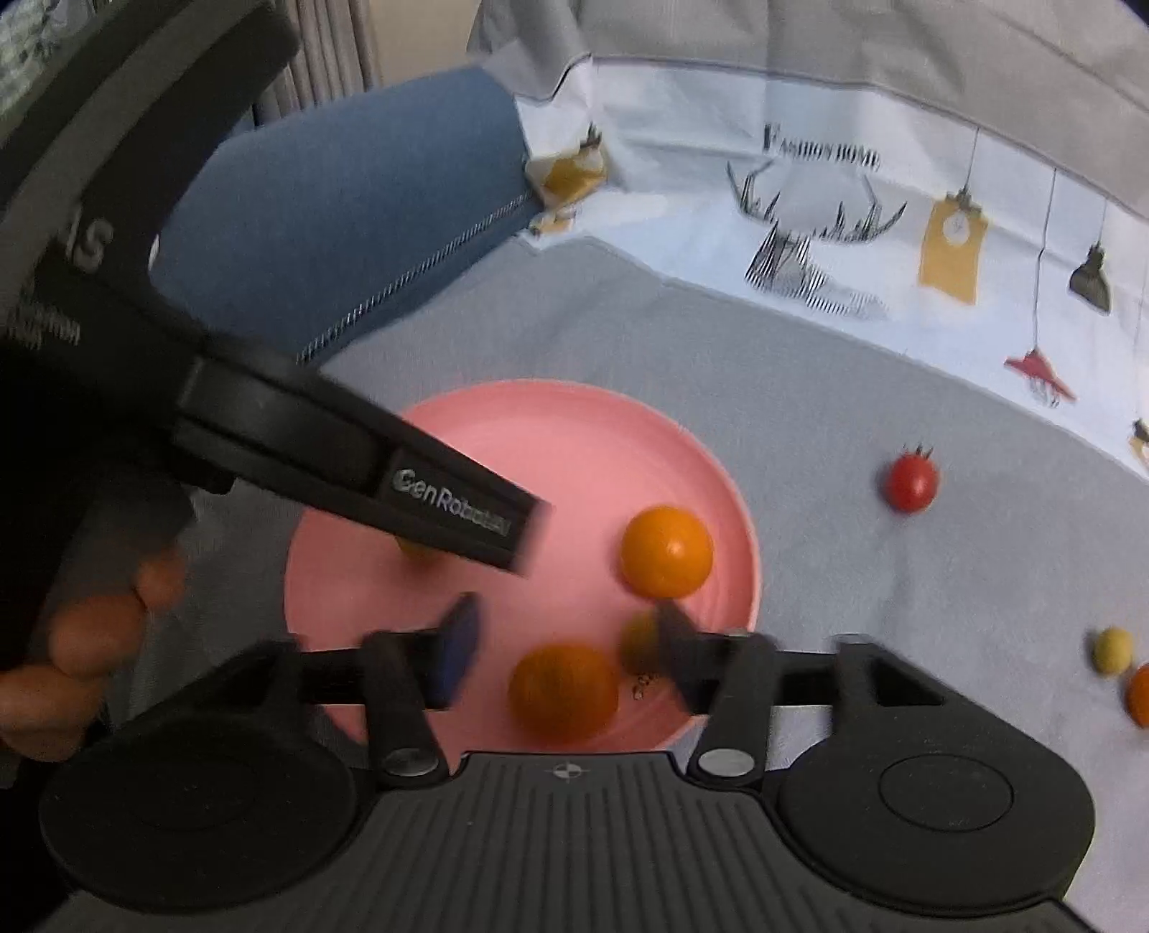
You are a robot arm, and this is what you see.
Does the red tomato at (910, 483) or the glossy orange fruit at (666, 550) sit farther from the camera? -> red tomato
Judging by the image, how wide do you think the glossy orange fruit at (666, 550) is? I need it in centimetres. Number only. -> 3.9
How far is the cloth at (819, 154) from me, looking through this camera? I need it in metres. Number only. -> 0.396
